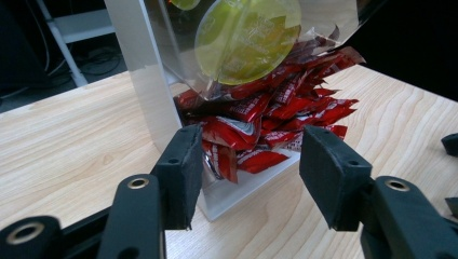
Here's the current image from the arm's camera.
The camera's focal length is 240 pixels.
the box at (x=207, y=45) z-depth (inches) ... 4.1
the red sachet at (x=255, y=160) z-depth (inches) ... 5.6
